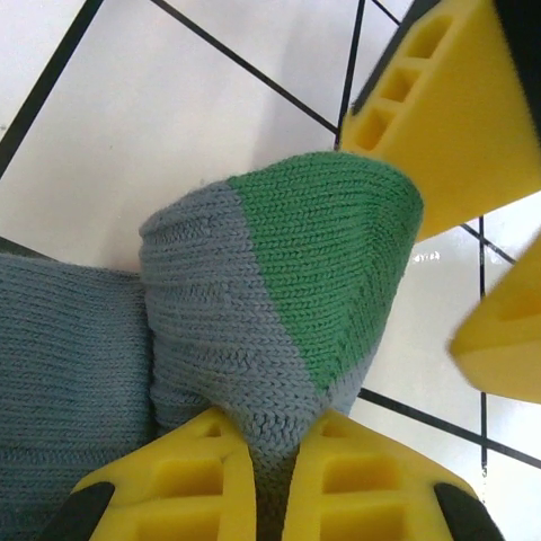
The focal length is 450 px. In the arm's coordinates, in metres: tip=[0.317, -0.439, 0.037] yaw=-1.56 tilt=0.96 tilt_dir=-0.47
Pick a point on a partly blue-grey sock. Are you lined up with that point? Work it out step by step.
Partly blue-grey sock: pixel (273, 267)
Spot straight below the gripper: (257, 435)
Gap right in the image ≈ -0.012 m, after correcting for the viewing angle (in raw pixels, the point is right of the landing spot)
Gap up in the image ≈ 0.027 m
Image right, in the arm's axes = (cos(yaw), sin(yaw)) = (cos(-1.56), sin(-1.56)) = (0.011, -1.000)
Image up, in the arm's axes = (-sin(yaw), cos(yaw)) = (1.000, 0.011)
Move = gap right * image right + gap up * image up = -0.012 * (0.011, -1.000) + 0.027 * (1.000, 0.011) = (0.027, 0.012) m
Goal = tip + move = (0.317, -0.439) + (0.027, 0.012) = (0.344, -0.427) m
Distance to move = sqrt(0.027^2 + 0.012^2) = 0.030 m
Lined up (within 0.02 m)? 0.030 >= 0.02, so no
